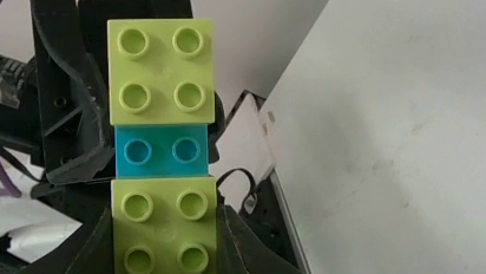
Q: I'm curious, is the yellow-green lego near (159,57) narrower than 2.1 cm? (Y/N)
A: N
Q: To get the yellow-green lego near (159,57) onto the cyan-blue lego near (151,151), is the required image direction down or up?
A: down
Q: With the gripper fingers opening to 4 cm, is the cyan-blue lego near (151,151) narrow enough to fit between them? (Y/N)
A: Y
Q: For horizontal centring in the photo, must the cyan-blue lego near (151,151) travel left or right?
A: right
